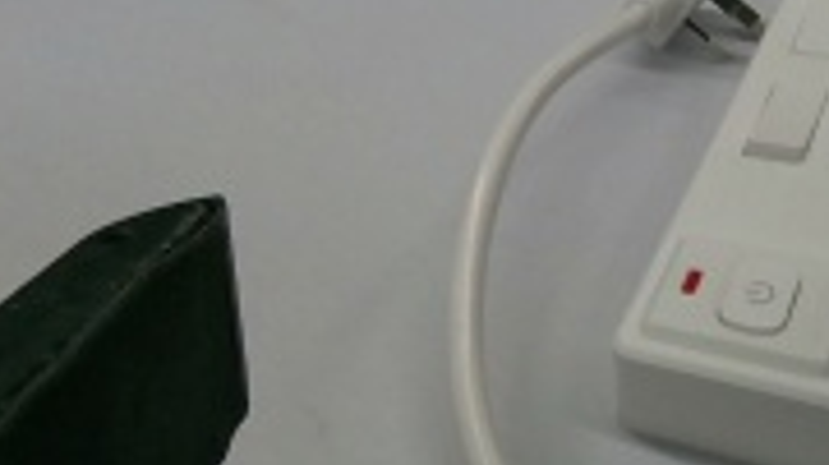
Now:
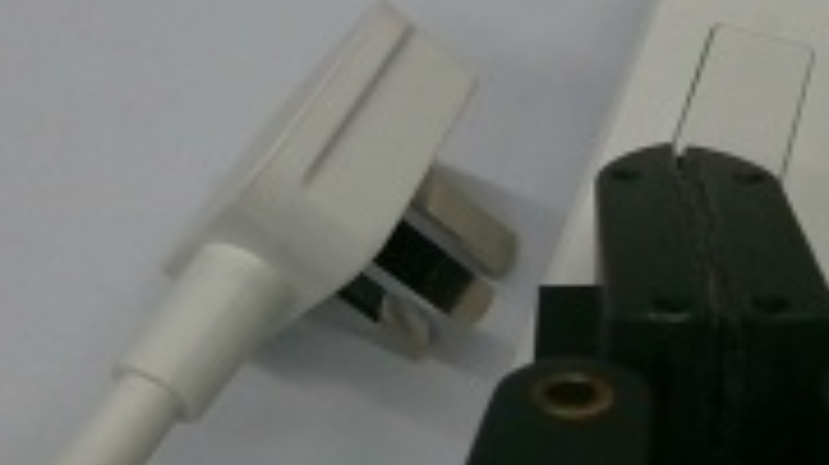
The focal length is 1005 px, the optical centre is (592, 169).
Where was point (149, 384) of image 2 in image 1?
[640, 7]
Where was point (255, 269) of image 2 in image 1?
out of view
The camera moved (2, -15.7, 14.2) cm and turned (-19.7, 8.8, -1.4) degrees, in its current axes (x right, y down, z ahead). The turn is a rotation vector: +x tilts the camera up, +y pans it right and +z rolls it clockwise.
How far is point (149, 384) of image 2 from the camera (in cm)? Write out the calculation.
Same point in image 1: (640, 7)
Lens distortion: small
Without the rotation = (640, 7) rotated by (19.7, -8.8, 1.4) degrees = (489, -388)
Parallax in y = -388 − 384 = -772 px
Pixels from centre = -388 − 169 = -557 px
Depth = (focal length × move down − pixels from centre × move ahead) ÷ parallax = (1005 × (-15.7) − (-557) × 14.2) ÷ (-772) = (-15778.5 − (-7909.4)) ÷ (-772) = -7869.1 ÷ (-772) = 10.2 cm
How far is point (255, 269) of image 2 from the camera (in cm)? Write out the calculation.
Same point in image 1: out of view, so can't triangulate
Depth ≈ 11.0 cm
